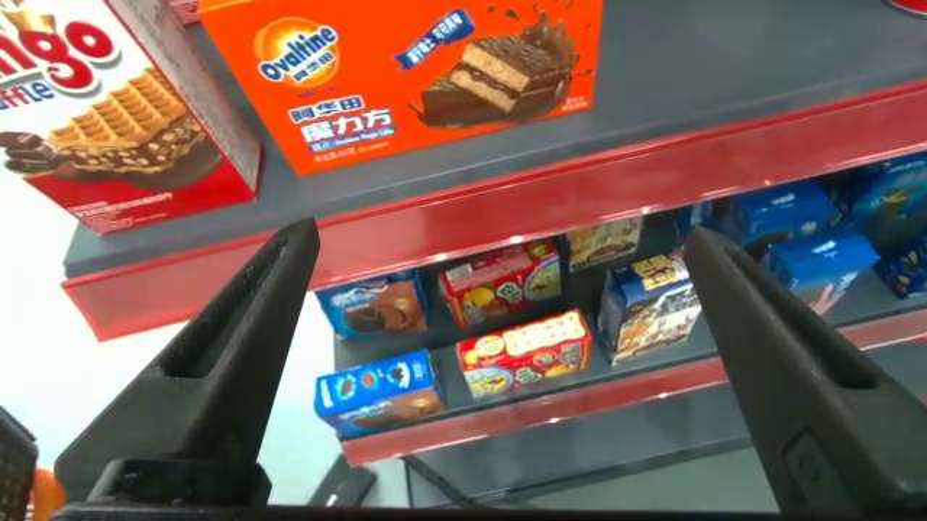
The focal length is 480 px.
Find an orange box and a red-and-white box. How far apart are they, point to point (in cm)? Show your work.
Orange box: at (378, 78), depth: about 22.2 cm
Red-and-white box: at (126, 138), depth: about 21.2 cm
Difference in the image plane: about 11.6 cm
Depth difference = 22.2 - 21.2 = 1.0 cm
Total distance = sqrt(difference in the image plane^2 + depth difference^2) = sqrt(11.6^2 + 1.0^2) = 11.6 cm
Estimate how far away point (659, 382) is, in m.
0.567
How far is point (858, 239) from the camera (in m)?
0.498
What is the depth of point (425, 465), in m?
0.885
